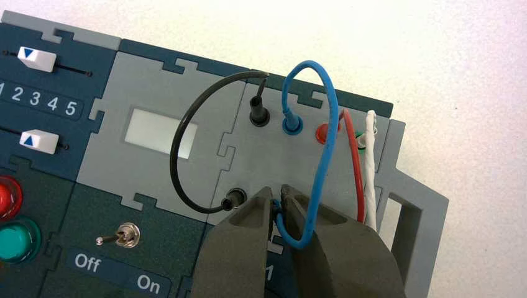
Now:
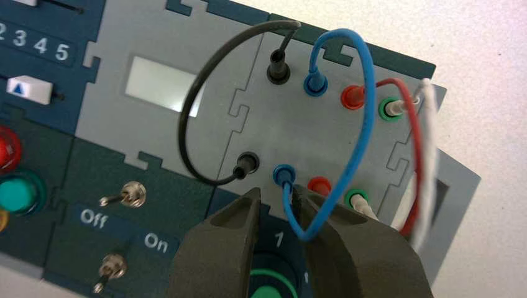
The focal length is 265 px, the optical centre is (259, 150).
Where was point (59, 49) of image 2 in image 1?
[69, 106]
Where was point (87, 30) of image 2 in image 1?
[95, 89]
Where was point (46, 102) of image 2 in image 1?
[52, 151]
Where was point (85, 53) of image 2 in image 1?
[91, 108]
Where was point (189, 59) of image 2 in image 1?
[181, 108]
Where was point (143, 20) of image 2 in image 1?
[143, 79]
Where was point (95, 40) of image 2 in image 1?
[101, 97]
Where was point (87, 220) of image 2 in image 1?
[81, 264]
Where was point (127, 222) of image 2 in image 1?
[121, 264]
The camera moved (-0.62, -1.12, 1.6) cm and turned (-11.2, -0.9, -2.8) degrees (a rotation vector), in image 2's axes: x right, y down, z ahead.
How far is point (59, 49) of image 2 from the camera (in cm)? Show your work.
Match in image 1: (69, 106)
Lens distortion: small
With the camera's turn undone = (69, 106) rotated by (11.2, 0.9, 2.8) degrees = (68, 41)
Disparity in x = 68 - 59 = 9 px, too small to triangulate
Estimated depth ≈ 16.6 cm
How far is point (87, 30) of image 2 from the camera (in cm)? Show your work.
Match in image 1: (95, 89)
Lens distortion: small
With the camera's turn undone = (95, 89) rotated by (11.2, 0.9, 2.8) degrees = (94, 23)
Disparity in x = 94 - 87 = 7 px, too small to triangulate
Estimated depth ≈ 16.4 cm
